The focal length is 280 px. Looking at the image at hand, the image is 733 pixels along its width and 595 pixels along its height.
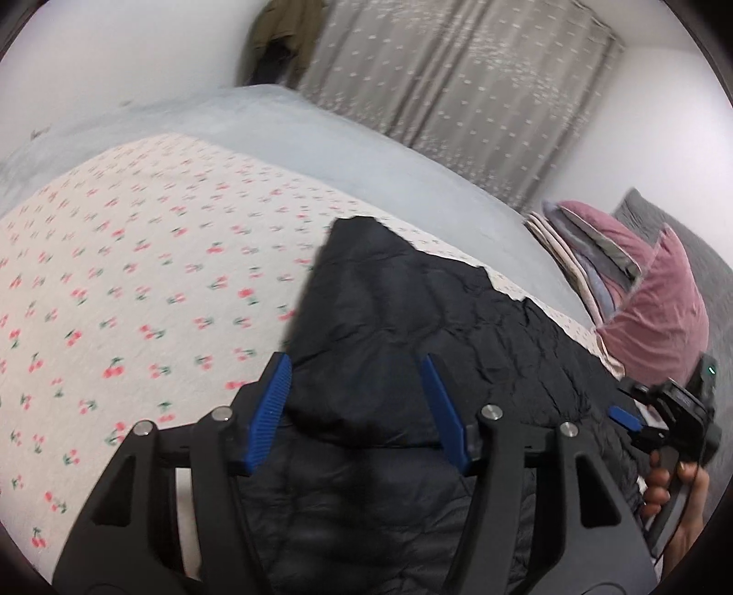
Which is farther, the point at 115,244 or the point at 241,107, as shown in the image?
the point at 241,107

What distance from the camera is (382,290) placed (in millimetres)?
212

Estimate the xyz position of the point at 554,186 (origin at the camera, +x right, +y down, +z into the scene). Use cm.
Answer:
(169.2, -92.7, 181.3)

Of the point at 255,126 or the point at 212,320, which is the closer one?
the point at 212,320

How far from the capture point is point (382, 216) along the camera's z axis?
408mm

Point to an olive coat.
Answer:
(284, 36)

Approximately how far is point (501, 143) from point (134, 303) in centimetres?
242.6

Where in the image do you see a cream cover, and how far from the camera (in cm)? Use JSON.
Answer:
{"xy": [137, 274], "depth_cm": 16.8}

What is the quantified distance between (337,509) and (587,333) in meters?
0.714

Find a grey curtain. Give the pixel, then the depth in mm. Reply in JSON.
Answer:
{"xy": [458, 82], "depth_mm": 1583}

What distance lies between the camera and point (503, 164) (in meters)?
1.875

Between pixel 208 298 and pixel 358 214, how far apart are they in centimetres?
25.1

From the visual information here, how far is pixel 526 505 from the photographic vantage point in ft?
0.422

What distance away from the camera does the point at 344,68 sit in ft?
5.420

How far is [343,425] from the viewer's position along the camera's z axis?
0.137 metres

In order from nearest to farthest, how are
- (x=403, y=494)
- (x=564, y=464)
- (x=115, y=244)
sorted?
(x=564, y=464)
(x=403, y=494)
(x=115, y=244)

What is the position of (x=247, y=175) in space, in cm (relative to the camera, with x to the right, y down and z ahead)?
(-14.3, -16.0, 33.3)

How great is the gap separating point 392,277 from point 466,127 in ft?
7.151

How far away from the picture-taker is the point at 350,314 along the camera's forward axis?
0.184 meters

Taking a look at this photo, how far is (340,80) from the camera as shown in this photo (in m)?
1.709

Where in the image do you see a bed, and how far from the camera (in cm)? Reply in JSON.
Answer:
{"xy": [366, 155], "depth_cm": 64.6}
